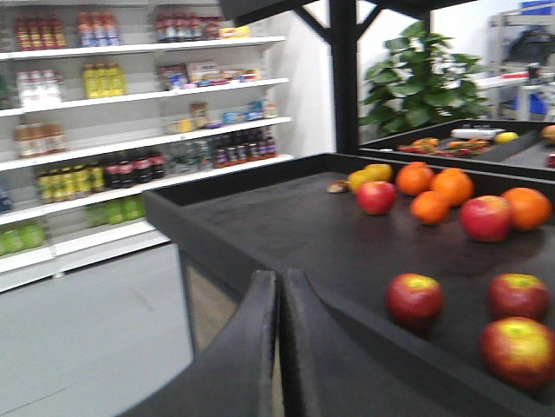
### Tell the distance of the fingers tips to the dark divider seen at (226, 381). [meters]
about 0.054 m

